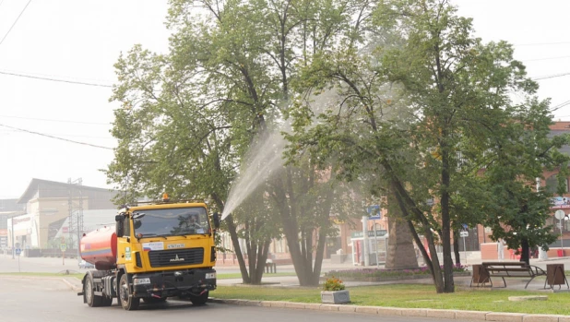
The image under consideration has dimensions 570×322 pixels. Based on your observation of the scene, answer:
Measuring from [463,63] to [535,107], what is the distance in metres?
15.6

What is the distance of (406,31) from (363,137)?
9283 millimetres

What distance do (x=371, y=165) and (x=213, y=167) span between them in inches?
310

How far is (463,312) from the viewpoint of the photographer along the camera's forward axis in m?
16.1

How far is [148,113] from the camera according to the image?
112ft

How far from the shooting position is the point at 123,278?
24.1 m

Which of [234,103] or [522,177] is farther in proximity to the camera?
[522,177]

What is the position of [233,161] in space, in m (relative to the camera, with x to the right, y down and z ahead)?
(-2.13, 0.00, 32.38)

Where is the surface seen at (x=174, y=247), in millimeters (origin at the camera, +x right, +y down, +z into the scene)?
(-3283, 2582, 23141)

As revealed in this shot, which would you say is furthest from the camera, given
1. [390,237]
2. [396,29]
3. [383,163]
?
[390,237]

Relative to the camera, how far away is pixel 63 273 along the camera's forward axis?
6619cm

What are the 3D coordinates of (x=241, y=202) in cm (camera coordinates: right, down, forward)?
(-178, 169, 3164)

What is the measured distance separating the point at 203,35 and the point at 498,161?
12675 mm

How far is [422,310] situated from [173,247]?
29.0ft

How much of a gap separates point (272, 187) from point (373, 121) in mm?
10391

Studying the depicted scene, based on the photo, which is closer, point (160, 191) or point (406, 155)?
point (406, 155)

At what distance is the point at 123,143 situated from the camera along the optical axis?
3466 cm

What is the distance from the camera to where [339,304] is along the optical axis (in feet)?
66.5

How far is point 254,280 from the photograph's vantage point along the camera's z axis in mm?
37781

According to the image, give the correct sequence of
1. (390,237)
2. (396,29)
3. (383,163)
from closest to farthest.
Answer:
(383,163)
(396,29)
(390,237)

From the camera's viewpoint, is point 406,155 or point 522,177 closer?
point 406,155

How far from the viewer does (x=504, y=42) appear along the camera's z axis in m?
37.3

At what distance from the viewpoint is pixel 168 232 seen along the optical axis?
76.3 feet
